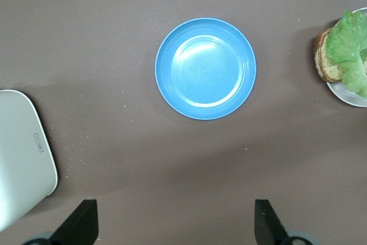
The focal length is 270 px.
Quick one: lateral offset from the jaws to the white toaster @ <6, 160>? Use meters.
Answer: Best guess: 0.287 meters to the left.
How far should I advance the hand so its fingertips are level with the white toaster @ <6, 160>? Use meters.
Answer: 0.250 meters along the approach axis.
